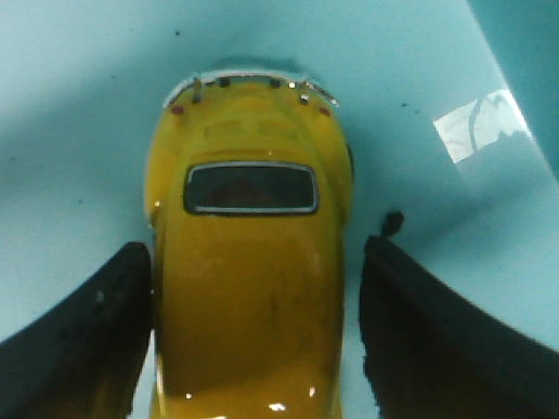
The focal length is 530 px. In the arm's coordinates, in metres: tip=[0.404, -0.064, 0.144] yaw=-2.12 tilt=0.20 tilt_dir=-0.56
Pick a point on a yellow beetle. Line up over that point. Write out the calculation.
Yellow beetle: at (248, 271)
Where the gripper would land: (250, 304)
Error right in the picture ~ -0.001 m
Error up in the picture ~ 0.013 m
Picture right, in the arm's axes = (cos(yaw), sin(yaw)) = (cos(-2.12), sin(-2.12)) = (-0.522, -0.853)
Picture up, in the arm's axes = (-sin(yaw), cos(yaw)) = (0.853, -0.522)
Move = error right * picture right + error up * picture up = -0.001 * (-0.522, -0.853) + 0.013 * (0.853, -0.522) = (0.012, -0.006) m
New position = tip + move = (0.404, -0.064) + (0.012, -0.006) = (0.416, -0.070) m
Distance to move = sqrt(0.012**2 + (-0.006)**2) = 0.013 m
Lined up before the move (within 0.02 m)? 0.013 < 0.02, so yes
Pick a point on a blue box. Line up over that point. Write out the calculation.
Blue box: at (34, 43)
Where the gripper would land: (250, 304)
Error right in the picture ~ -0.053 m
Error up in the picture ~ 0.054 m
Picture right, in the arm's axes = (cos(yaw), sin(yaw)) = (cos(-2.12), sin(-2.12)) = (-0.522, -0.853)
Picture up, in the arm's axes = (-sin(yaw), cos(yaw)) = (0.853, -0.522)
Move = error right * picture right + error up * picture up = -0.053 * (-0.522, -0.853) + 0.054 * (0.853, -0.522) = (0.074, 0.017) m
New position = tip + move = (0.404, -0.064) + (0.074, 0.017) = (0.478, -0.047) m
Distance to move = sqrt(0.074**2 + 0.017**2) = 0.076 m
Lined up before the move (within 0.02 m)? 0.076 >= 0.02, so no
